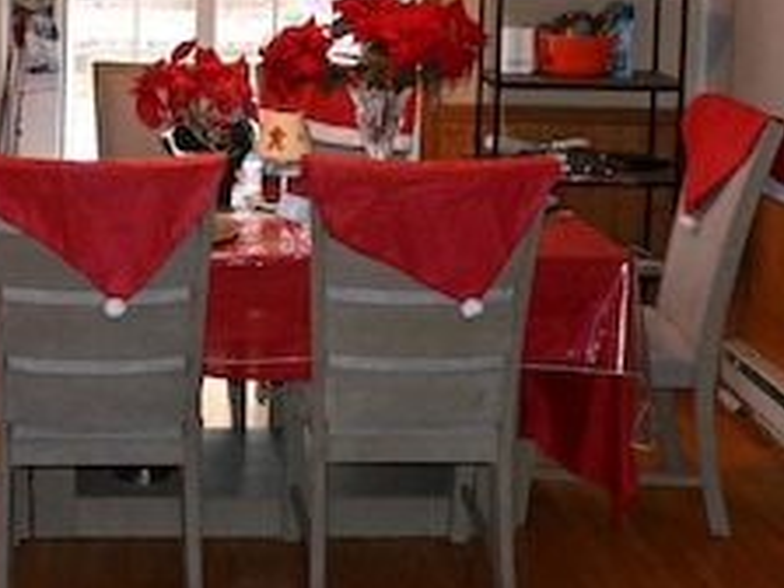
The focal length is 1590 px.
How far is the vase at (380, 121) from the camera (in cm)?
389.1
